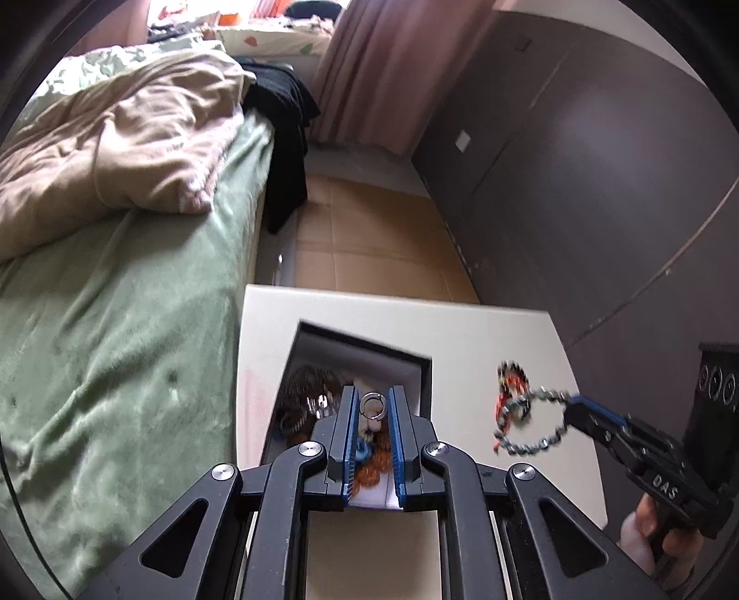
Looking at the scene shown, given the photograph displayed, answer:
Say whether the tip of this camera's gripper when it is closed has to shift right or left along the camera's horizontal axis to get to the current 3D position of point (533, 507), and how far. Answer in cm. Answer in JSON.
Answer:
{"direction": "right", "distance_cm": 4.0}

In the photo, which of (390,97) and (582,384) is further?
(390,97)

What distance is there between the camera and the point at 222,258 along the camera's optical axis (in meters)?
0.274

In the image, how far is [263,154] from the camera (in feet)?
1.511

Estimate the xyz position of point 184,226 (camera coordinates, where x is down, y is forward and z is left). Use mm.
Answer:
(-110, 268, 219)

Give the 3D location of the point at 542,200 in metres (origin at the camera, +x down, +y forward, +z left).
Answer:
(-0.396, 0.754, -0.561)

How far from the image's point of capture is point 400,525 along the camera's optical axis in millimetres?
189

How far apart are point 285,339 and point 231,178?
281mm

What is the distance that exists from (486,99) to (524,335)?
3.954 ft

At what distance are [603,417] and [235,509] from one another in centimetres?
20.7

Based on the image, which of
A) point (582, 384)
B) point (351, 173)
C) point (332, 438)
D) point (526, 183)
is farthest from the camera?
point (351, 173)

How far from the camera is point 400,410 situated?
0.104 meters

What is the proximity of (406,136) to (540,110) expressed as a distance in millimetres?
865

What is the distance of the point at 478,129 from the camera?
99.8cm

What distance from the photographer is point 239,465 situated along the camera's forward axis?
6.95 inches

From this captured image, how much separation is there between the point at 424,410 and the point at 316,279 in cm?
73.0

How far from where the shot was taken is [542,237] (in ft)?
2.522

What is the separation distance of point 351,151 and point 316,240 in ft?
2.709

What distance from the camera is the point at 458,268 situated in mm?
1132

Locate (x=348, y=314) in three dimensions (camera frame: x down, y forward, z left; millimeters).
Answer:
(-7, 284, 24)

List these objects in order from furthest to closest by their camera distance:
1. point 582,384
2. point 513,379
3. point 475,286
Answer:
point 475,286
point 582,384
point 513,379

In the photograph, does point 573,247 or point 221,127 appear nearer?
point 221,127

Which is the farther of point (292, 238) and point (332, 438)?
point (292, 238)

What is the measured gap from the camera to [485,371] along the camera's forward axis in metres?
0.304

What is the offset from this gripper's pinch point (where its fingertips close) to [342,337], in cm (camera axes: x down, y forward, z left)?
(-2.3, 7.4, 2.1)

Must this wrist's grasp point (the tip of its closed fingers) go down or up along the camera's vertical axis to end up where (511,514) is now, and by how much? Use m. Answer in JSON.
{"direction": "down", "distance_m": 0.017}

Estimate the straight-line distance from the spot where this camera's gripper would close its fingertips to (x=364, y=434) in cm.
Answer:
9.1
